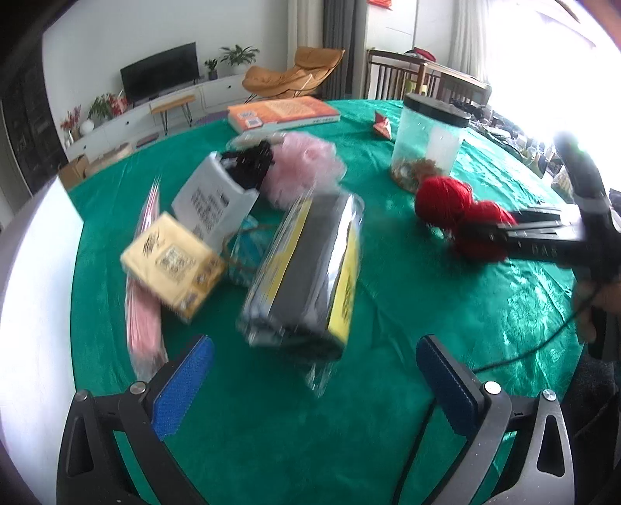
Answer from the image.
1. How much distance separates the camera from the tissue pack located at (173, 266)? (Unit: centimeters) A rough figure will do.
Around 16 centimeters
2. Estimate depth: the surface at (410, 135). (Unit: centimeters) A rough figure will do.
Around 23 centimeters
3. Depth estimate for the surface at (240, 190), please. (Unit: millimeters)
Around 189 millimeters
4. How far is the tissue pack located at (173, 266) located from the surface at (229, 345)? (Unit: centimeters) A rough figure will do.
Around 7 centimeters
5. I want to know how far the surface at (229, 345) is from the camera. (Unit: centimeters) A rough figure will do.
Around 16 centimeters
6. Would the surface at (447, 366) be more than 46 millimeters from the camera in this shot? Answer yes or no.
Yes
